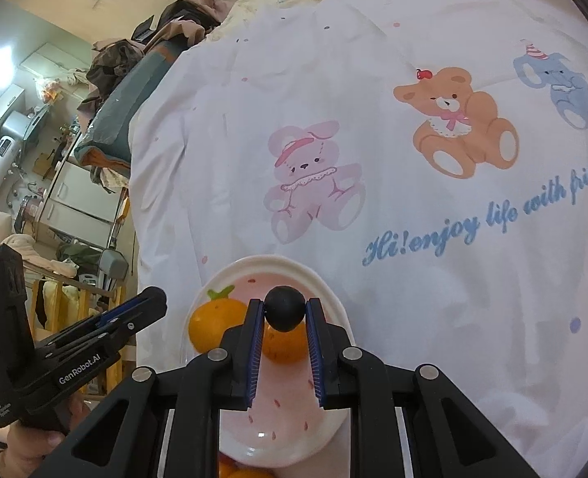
The depth at the large orange seen at column 212, row 322 is 20.3 cm.
In camera coordinates, the surface at column 331, row 298 has a depth of 18.4 cm.
In this photo, of the surface at column 413, row 240 and the surface at column 199, row 278, the more distant one is the surface at column 199, row 278.
